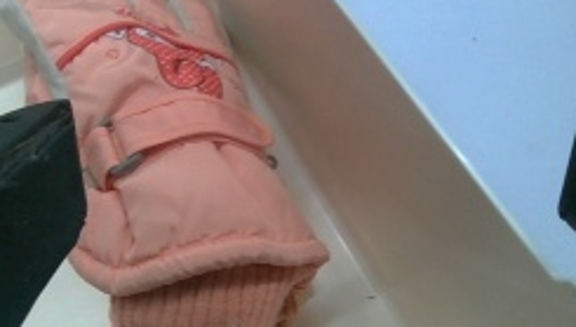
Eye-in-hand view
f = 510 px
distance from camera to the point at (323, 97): 21.1 cm
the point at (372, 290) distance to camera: 25.7 cm
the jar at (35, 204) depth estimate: no jar visible
